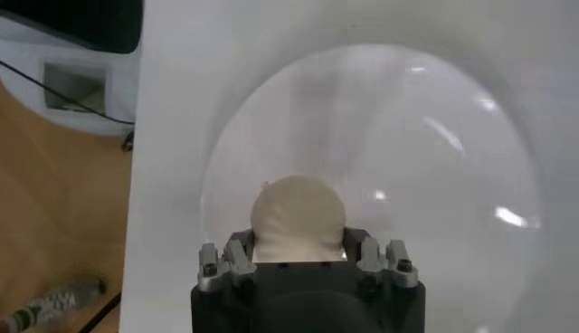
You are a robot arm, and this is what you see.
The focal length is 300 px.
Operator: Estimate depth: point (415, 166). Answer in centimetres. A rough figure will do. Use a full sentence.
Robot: The range from the camera to point (415, 166) is 29 centimetres.
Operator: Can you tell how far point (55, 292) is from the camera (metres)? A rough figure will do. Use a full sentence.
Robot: Point (55, 292) is at a depth of 1.01 metres.
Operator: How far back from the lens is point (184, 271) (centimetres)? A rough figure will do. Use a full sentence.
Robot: The distance from the camera to point (184, 271) is 30 centimetres.
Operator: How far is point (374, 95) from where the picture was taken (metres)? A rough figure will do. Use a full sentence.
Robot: Point (374, 95) is at a depth of 0.28 metres.
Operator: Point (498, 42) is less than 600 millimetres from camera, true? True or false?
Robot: true
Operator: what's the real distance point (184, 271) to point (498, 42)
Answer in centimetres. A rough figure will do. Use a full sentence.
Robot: The estimated distance from point (498, 42) to point (184, 271) is 39 centimetres.
